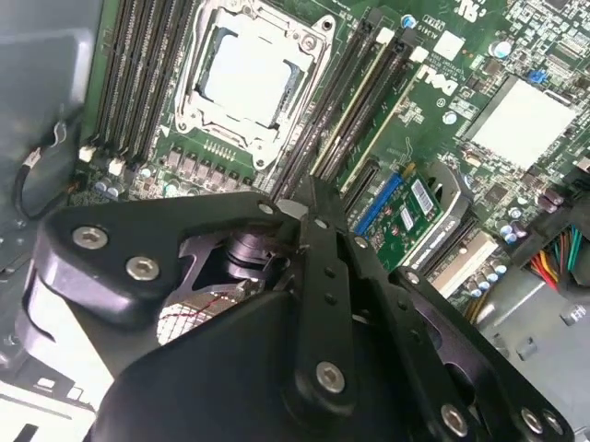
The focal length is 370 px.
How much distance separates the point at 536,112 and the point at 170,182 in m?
0.236

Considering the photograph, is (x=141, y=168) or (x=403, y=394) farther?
(x=141, y=168)

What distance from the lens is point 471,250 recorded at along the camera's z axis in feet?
0.866

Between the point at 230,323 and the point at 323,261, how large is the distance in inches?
1.37

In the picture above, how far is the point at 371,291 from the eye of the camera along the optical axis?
0.338 feet

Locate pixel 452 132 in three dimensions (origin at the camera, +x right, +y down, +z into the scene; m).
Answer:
(0.100, -0.055, 0.230)

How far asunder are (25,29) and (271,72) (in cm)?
11.9

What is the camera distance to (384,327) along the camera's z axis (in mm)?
90

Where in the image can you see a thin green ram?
(389,127)

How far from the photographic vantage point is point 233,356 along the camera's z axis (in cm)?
6.8

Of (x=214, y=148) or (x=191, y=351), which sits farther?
(x=214, y=148)

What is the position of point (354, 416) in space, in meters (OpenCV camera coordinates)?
(0.011, 0.036, 0.066)

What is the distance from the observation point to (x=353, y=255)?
0.123 meters

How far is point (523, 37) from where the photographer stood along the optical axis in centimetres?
20.0

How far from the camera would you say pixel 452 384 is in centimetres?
7.6

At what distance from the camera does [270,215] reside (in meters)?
0.121

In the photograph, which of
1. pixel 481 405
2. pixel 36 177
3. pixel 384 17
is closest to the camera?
pixel 481 405

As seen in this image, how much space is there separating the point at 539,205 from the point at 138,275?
27.2 cm
